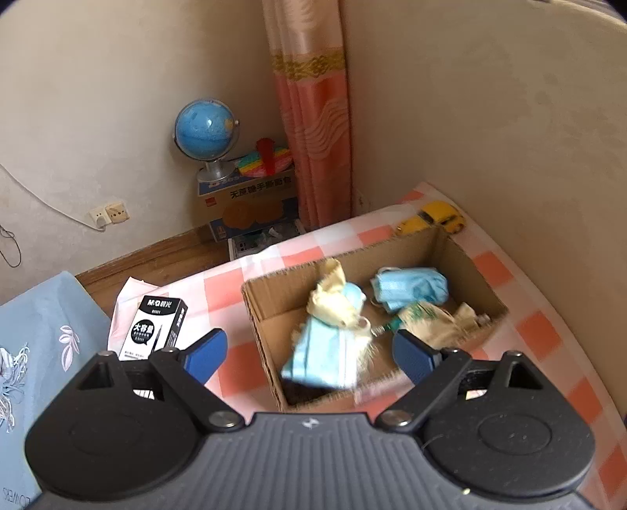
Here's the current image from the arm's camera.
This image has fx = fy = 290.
- I wonder if point (265, 395) is further away from the camera than point (295, 195). Yes or no?
- no
- camera to point (166, 382) distance pls
- 7.2 centimeters
- What distance separates point (252, 316) from the camera?
- 25.6 centimeters
- Which sits further from the lens, point (484, 373) or point (487, 288)?
- point (487, 288)
- What depth would a depth sensor at the camera report for point (100, 299)?
- 112.3 centimeters
- How far is point (100, 299) from point (166, 382)?
- 142.8 centimeters
- how far between point (487, 288) and point (484, 373)
- 21.3 centimeters
